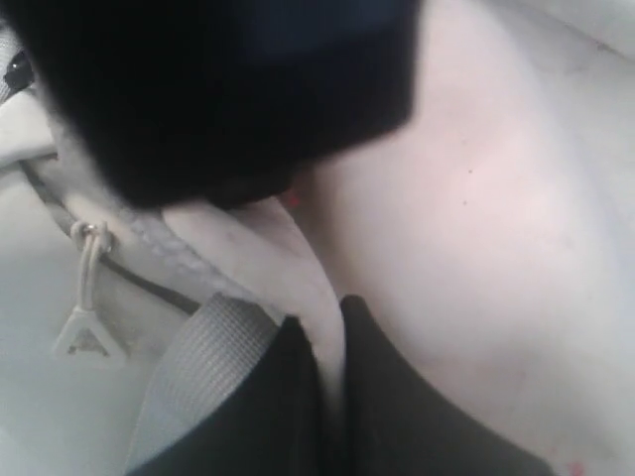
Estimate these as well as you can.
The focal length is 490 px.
Q1. Where along the depth axis is point x=431, y=422, counting from the camera in cm? A rough figure will do.
A1. 7 cm

Q2. please estimate depth for point x=435, y=398
Use cm. A rough figure will do.
A2. 7 cm

Q3. Tell me the distance from the viewpoint to point x=381, y=402. Use cm. A rough figure will do.
A3. 8 cm

Q4. At what distance from the camera does point x=288, y=404 appear in cm? A rough figure will do.
A4. 8 cm

Q5. In the actual world, point x=284, y=445 is how far from point x=288, y=404 in cm? A rough figure will do.
A5. 1 cm

Q6. From where this photo was taken, how far away is point x=377, y=404 in cm? A rough figure will do.
A6. 8 cm

